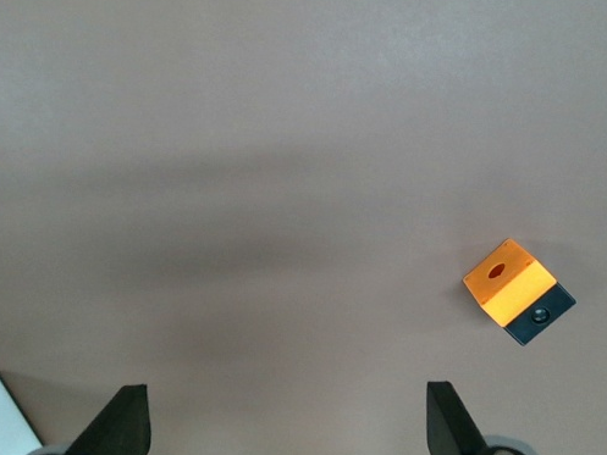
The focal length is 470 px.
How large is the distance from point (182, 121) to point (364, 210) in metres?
0.219

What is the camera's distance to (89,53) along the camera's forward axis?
1.622ft

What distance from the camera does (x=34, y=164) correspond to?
0.532m

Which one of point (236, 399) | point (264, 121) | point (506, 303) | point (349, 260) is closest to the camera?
point (506, 303)

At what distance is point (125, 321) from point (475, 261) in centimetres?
42.2

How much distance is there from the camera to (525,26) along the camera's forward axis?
459 mm

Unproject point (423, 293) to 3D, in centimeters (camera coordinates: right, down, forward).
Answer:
(13.9, 7.7, 54.7)

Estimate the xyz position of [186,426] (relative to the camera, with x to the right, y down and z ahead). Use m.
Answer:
(-0.152, 0.258, 0.620)

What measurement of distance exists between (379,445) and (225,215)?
1.176 ft

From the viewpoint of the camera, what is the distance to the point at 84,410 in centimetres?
62.2

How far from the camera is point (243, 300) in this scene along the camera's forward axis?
56.4 cm

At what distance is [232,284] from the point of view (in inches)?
22.01

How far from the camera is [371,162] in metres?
0.508

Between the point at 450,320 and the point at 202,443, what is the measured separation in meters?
0.359

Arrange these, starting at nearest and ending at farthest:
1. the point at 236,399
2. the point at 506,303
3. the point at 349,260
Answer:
the point at 506,303, the point at 349,260, the point at 236,399

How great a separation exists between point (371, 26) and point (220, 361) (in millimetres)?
424

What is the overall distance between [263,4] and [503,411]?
554 millimetres

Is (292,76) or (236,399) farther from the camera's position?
(236,399)

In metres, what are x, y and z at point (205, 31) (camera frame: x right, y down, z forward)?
(-0.100, -0.201, 0.480)

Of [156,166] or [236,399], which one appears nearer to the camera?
[156,166]

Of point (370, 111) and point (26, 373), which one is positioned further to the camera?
point (26, 373)

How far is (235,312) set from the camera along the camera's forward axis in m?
0.569

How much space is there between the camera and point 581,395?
57.3cm
